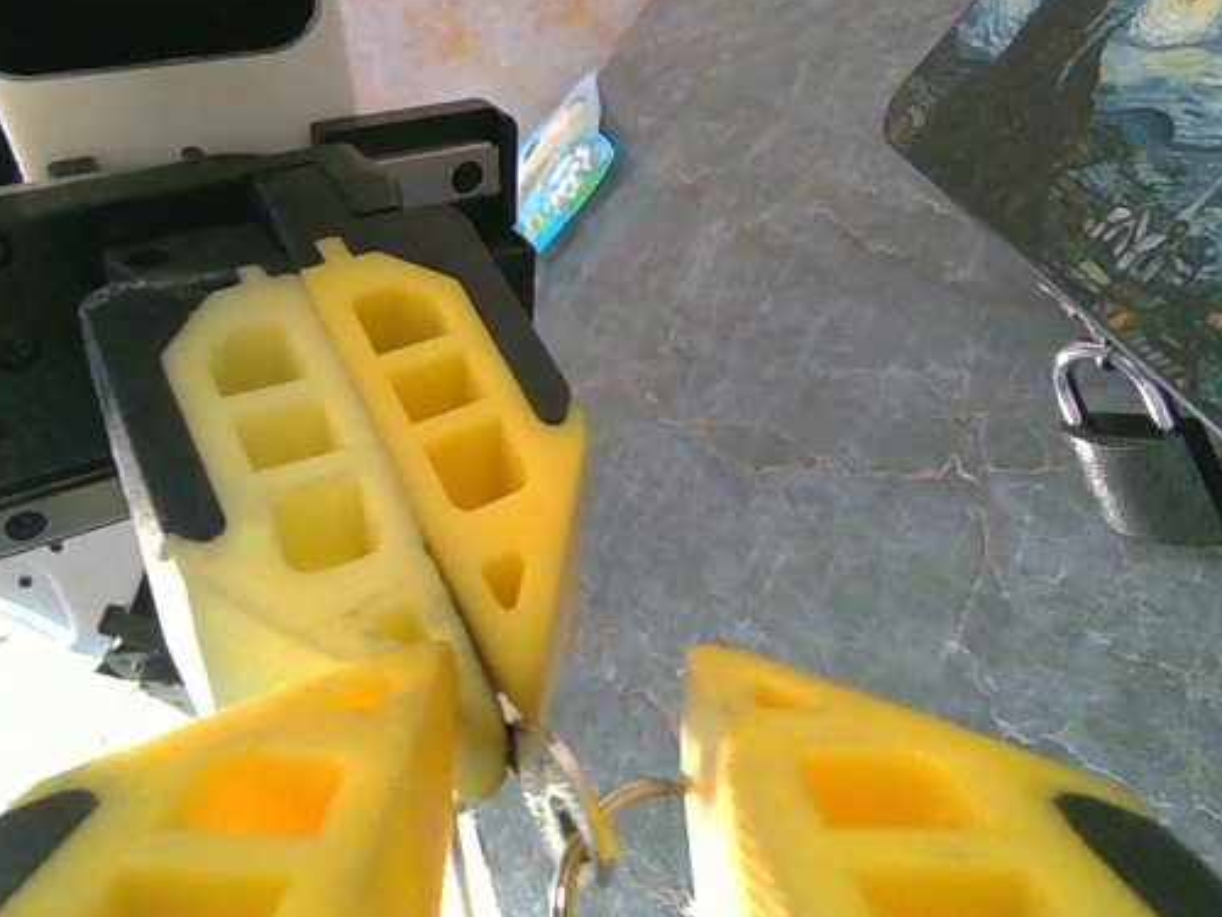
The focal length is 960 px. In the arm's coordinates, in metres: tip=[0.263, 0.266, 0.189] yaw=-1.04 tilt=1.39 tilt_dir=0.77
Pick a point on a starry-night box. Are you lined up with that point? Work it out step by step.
Starry-night box: pixel (1171, 47)
Where the gripper would land if lowered straight down: below the image
Offset right in the image ≈ 0.075 m
Offset up in the image ≈ 0.134 m
Image right, in the arm's axes = (cos(yaw), sin(yaw)) = (cos(-1.04), sin(-1.04)) = (0.506, -0.862)
Image up, in the arm's axes = (-sin(yaw), cos(yaw)) = (0.862, 0.506)
Move = offset right × image right + offset up × image up = 0.075 × (0.506, -0.862) + 0.134 × (0.862, 0.506) = (0.153, 0.003) m
New position = tip + move = (0.263, 0.266) + (0.153, 0.003) = (0.416, 0.269) m
Distance to move = √(0.153² + 0.003²) = 0.153 m
Lined up (within 0.02 m)? 0.153 ≥ 0.02, so no
